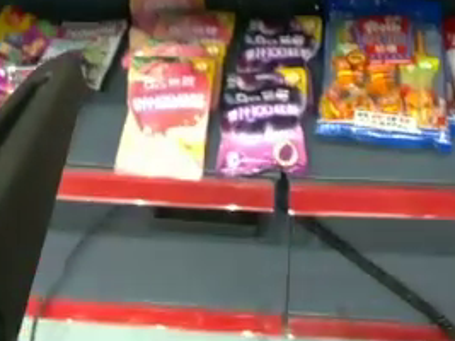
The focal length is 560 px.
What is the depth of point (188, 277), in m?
0.994
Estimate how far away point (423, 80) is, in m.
0.701
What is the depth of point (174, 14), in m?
0.808
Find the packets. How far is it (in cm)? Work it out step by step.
Location: (261, 91)
Edge pixels: (224, 90), (310, 100)
Apparent span = sqrt((310 - 224)^2 + (100 - 90)^2) = 87 px
Real span ≈ 11.3 cm
Distance = focal length * real span / apparent span = 560 * 11.3 / 87 = 72.7 cm
